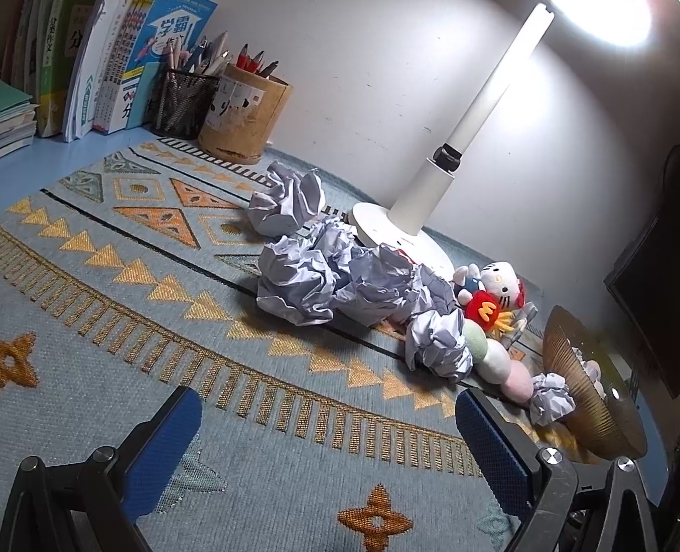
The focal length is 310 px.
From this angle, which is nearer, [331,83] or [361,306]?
[361,306]

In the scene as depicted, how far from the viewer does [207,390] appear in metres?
0.136

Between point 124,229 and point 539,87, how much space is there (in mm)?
566

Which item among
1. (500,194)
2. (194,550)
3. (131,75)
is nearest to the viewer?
(194,550)

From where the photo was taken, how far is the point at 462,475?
0.540 ft

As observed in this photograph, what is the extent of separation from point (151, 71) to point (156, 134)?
95 mm

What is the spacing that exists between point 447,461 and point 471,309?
159mm

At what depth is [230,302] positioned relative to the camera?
7.43 inches

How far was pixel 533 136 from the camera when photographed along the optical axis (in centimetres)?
38.8

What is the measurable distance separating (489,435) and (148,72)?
1.592ft

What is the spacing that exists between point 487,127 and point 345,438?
1.503 feet

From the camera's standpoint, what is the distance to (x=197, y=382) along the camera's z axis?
13.6 cm

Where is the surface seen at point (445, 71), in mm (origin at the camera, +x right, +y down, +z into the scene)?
(155, -299, 358)

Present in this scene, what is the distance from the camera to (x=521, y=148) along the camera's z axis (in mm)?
402

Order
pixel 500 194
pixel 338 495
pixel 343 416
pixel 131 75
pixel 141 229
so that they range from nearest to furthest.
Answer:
pixel 338 495
pixel 343 416
pixel 141 229
pixel 131 75
pixel 500 194

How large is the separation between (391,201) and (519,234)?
23.9 cm

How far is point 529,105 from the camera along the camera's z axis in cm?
36.2

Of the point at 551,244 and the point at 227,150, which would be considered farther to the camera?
the point at 551,244

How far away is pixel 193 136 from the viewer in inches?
14.63

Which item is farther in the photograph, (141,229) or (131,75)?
(131,75)

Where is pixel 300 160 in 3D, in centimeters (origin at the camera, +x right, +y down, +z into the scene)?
(-5.8, -17.8, 44.6)

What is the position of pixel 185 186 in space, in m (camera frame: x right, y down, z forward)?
(-0.151, -0.091, 0.270)

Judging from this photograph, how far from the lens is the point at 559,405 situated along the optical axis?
230mm
